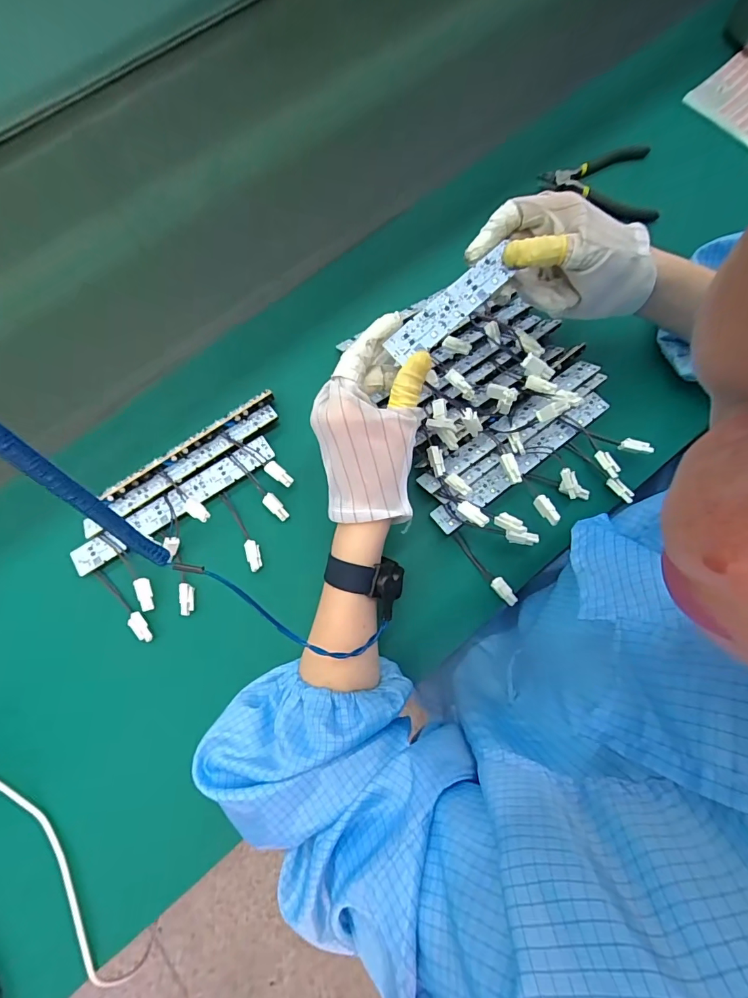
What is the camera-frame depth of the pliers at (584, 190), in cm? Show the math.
Edges: (538, 176), (658, 216)
Real size across the view ≈ 13.6 cm
Size in pixels = √((658 - 538)² + (216 - 176)²) = 126 px
Focal length ≈ 430 px
Distance = focal length · real size / size in pixels = 430 · 13.6 / 126 = 46.4 cm
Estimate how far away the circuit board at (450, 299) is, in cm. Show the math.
Edges: (383, 346), (507, 243)
Real size across the view ≈ 11.4 cm
Size in pixels = √((507 - 383)² + (346 - 243)²) = 161 px
Distance = focal length · real size / size in pixels = 430 · 11.4 / 161 = 30.4 cm
